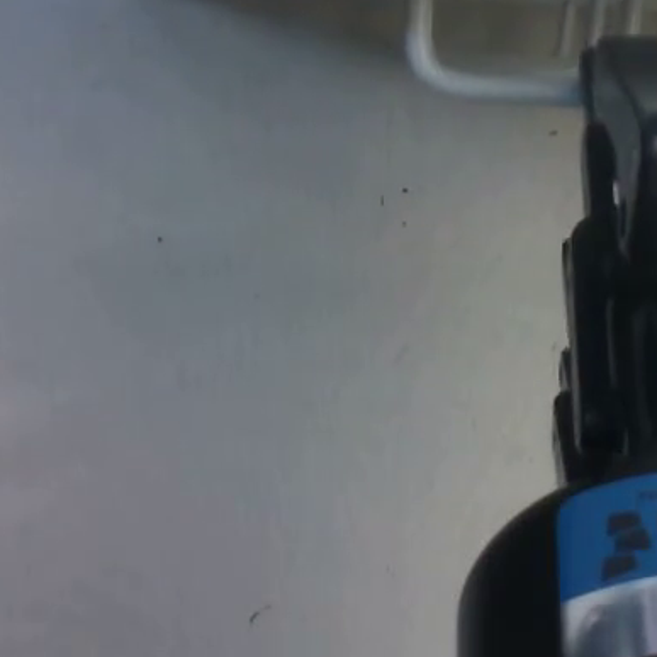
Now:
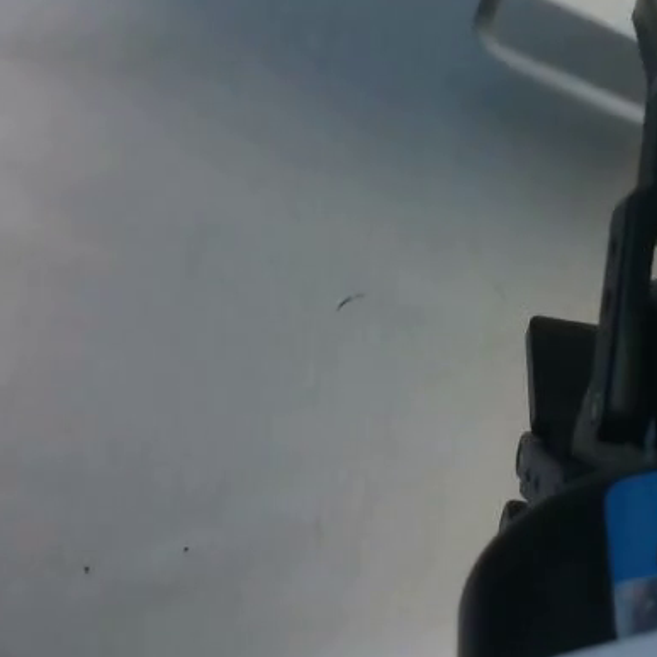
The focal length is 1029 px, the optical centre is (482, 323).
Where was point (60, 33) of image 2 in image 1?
out of view
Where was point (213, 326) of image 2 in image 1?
out of view
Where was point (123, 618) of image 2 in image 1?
out of view
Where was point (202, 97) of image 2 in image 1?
[75, 476]
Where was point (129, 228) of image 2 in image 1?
[40, 600]
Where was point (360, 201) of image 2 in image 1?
[244, 529]
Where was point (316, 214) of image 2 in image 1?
[207, 549]
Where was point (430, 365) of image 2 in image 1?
[345, 651]
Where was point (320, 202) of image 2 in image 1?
[207, 539]
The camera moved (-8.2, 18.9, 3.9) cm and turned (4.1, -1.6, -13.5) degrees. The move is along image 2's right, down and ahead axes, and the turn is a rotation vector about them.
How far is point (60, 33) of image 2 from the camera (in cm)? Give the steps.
Match in image 1: out of view, so can't triangulate
Depth: about 53.3 cm
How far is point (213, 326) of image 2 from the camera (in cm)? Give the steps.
Match in image 1: out of view, so can't triangulate
Depth: about 55.7 cm
